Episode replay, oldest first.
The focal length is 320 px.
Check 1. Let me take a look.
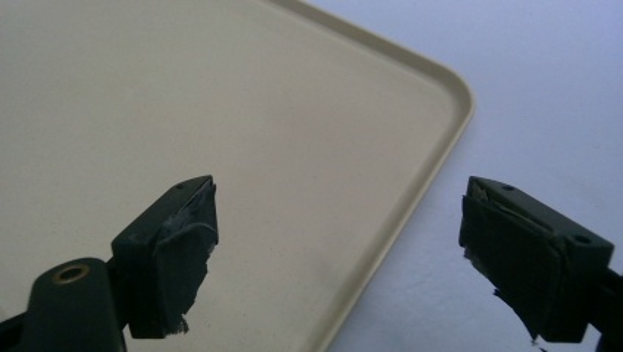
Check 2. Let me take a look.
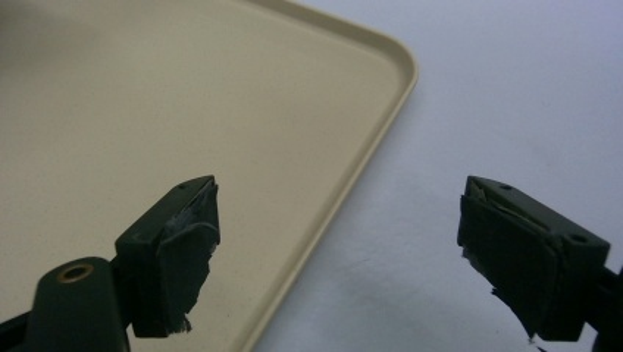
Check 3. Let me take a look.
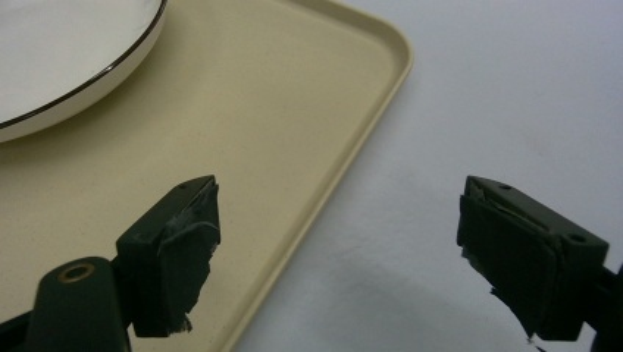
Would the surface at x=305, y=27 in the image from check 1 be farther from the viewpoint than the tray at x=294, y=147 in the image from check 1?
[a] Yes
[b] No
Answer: a
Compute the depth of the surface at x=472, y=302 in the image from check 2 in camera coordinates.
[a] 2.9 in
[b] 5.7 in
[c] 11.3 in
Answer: b
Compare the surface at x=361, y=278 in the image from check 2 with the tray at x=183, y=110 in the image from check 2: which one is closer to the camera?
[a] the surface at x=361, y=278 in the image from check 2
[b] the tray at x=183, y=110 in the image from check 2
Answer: a
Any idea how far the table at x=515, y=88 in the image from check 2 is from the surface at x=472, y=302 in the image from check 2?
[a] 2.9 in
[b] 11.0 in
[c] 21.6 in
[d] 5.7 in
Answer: d
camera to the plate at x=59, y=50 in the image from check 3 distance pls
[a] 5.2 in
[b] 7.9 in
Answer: b
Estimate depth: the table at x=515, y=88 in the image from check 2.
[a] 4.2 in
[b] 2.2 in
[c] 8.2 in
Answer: c
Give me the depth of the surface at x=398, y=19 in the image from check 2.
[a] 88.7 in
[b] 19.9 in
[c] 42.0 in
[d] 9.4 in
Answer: d
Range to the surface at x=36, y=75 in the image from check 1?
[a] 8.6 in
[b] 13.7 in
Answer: a
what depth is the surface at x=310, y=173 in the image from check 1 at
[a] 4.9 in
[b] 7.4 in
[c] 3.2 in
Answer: b
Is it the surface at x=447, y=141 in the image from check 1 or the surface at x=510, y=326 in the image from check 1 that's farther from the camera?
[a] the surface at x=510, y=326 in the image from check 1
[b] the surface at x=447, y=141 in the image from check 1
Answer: b
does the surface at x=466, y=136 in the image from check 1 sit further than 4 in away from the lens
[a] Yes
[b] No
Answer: a
